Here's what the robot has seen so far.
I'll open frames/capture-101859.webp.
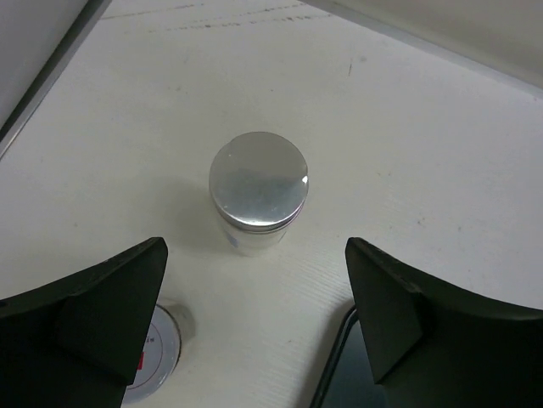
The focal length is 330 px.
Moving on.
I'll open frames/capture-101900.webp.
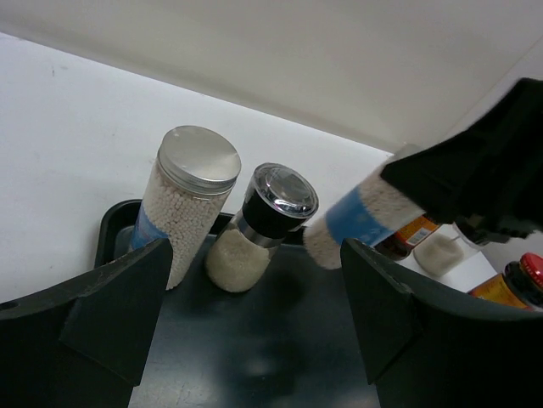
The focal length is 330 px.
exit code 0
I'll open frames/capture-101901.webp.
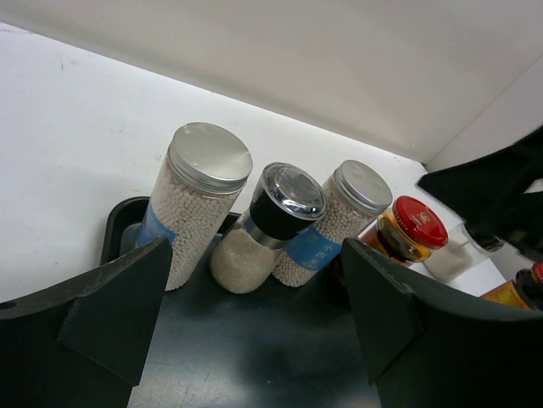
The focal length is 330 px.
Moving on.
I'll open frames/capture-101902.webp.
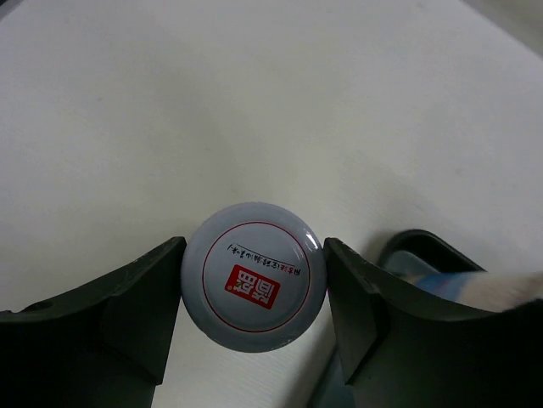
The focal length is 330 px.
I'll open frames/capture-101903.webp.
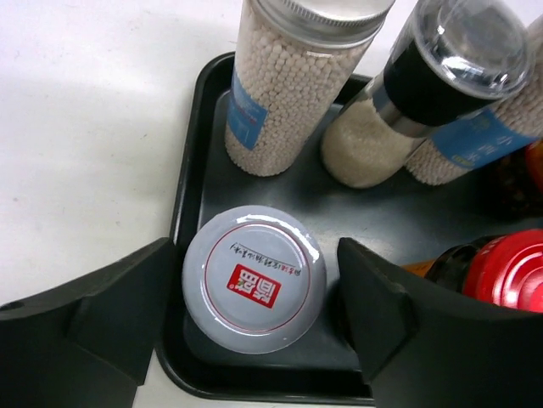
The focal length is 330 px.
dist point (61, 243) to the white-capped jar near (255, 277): 6.0 in
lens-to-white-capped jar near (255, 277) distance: 5.4 in
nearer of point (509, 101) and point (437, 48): Point (437, 48)
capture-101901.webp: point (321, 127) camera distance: 29.3 in
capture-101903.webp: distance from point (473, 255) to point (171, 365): 6.4 in
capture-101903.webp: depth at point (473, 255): 4.9 in
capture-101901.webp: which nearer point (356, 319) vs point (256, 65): Point (356, 319)
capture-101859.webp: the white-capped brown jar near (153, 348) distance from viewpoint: 8.4 in
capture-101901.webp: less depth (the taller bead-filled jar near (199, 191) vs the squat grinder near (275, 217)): The taller bead-filled jar
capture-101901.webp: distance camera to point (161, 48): 21.6 in
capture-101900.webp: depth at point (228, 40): 22.2 in
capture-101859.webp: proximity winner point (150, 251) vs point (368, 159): Point (150, 251)
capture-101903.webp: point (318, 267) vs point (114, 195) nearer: Point (318, 267)
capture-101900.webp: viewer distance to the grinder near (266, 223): 10.7 in
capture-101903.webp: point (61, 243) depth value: 8.5 in
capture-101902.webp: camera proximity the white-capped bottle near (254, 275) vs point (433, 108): The white-capped bottle near (254, 275)
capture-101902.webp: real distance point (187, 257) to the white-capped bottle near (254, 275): 1.1 in
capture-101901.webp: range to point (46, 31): 19.1 in
